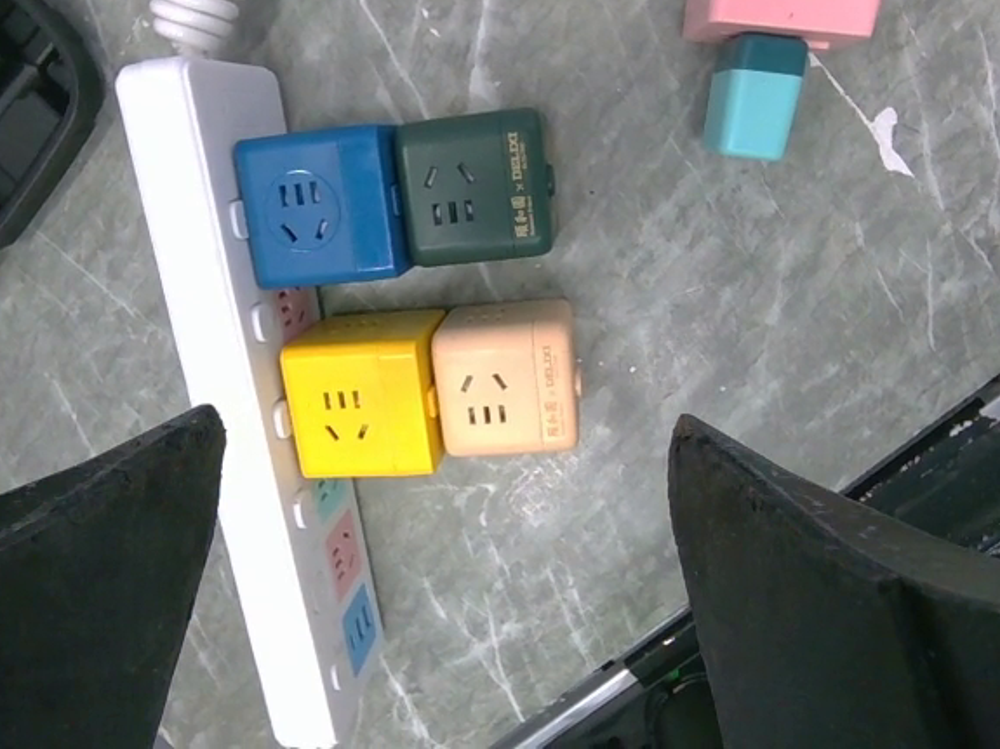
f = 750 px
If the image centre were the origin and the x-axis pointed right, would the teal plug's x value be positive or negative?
Positive

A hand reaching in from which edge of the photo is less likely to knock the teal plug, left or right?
Left

